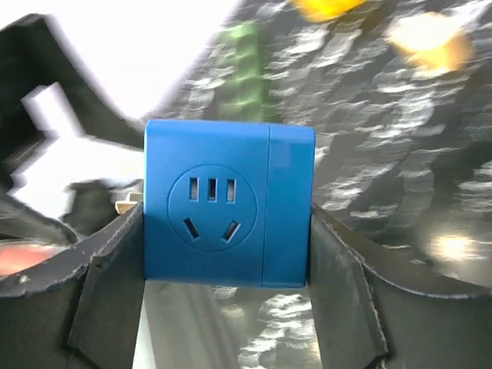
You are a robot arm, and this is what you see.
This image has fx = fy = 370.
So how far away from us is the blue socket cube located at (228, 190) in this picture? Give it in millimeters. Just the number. 125
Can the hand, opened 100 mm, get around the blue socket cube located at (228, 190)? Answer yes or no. Yes.
